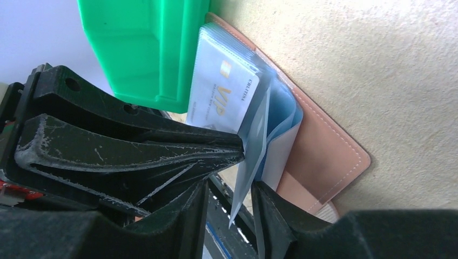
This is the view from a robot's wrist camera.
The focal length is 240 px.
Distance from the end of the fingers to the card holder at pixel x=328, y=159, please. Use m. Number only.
0.059
